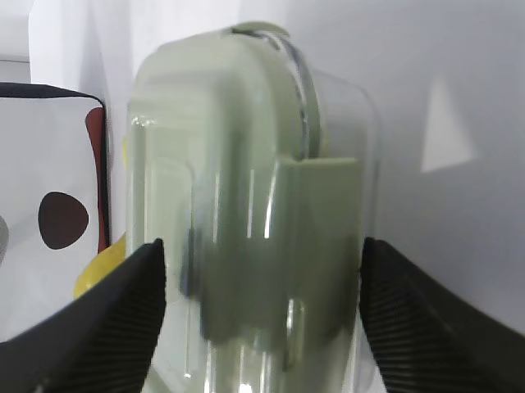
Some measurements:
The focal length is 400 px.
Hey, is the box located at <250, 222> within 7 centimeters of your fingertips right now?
yes
